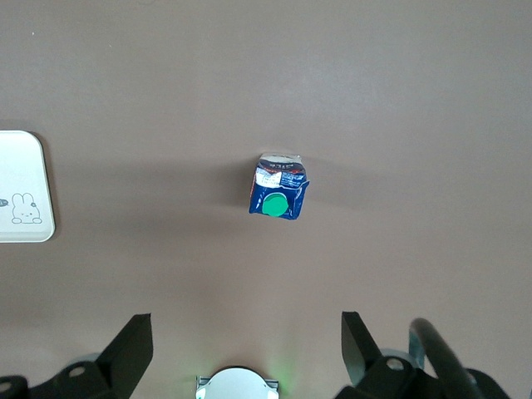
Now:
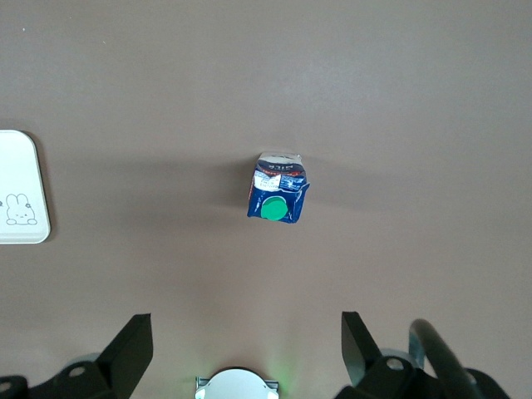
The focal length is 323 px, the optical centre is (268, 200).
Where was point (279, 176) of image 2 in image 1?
[280, 173]
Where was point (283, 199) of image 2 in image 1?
[284, 195]
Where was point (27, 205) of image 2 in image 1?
[33, 204]
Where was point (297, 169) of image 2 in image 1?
[297, 167]
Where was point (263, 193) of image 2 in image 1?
[264, 189]
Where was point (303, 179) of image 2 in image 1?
[303, 176]
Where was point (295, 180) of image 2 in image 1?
[295, 177]
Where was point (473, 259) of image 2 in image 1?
[470, 259]
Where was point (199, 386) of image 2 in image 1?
[199, 385]
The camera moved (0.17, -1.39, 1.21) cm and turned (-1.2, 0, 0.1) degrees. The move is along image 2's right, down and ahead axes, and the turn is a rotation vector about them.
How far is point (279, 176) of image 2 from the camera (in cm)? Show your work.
Match in image 1: (280, 173)
Lens distortion: small
Corrected for the turn = (280, 173) rotated by (1.2, 0, -0.1) degrees = (280, 166)
Shift in y = 166 - 176 = -10 px
Pixels from centre = 166 - 200 = -34 px
Depth = (focal length * move down - pixels from centre * move ahead) / shift = (323 * (-1.39) - (-34) * 1.21) / (-10) = (-448.97 - (-41.14)) / (-10) = -407.83 / (-10) = 40.8 cm
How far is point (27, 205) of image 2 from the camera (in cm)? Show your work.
Match in image 1: (33, 204)
Lens distortion: small
Corrected for the turn = (33, 204) rotated by (1.2, 0, -0.1) degrees = (33, 198)
Shift in y = 198 - 205 = -7 px, too small to triangulate
Depth ~ 62.3 cm
